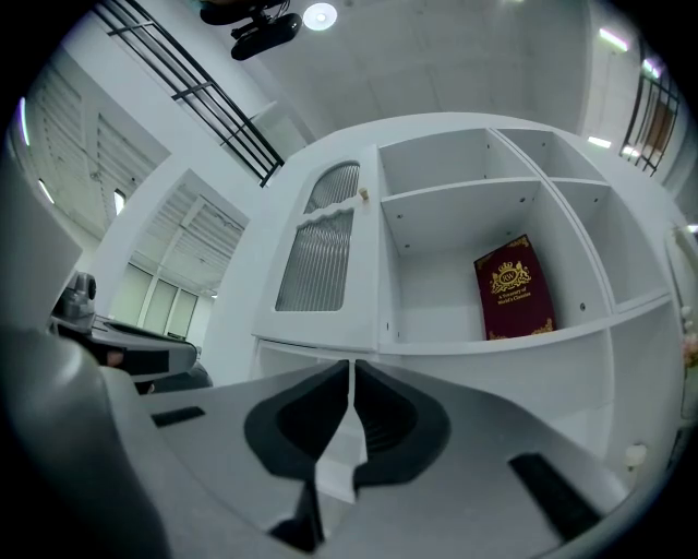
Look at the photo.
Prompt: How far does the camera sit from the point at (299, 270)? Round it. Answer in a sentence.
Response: The depth of the point at (299, 270) is 37 cm.

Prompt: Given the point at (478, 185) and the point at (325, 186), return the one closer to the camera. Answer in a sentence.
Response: Of the point at (478, 185) and the point at (325, 186), nearest the camera position is the point at (478, 185).

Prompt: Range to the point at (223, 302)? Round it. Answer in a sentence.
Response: The estimated depth of the point at (223, 302) from the camera is 106 cm.

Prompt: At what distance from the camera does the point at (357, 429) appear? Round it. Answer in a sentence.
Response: From where the picture was taken, the point at (357, 429) is about 37 cm away.

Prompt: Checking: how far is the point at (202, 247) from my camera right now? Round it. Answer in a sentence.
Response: The point at (202, 247) lies at roughly 237 cm from the camera.

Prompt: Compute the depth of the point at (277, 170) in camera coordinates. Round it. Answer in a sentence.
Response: The point at (277, 170) appears at a camera distance of 211 cm.

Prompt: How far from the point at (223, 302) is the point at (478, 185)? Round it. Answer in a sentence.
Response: The direct distance between the point at (478, 185) and the point at (223, 302) works out to 152 cm.

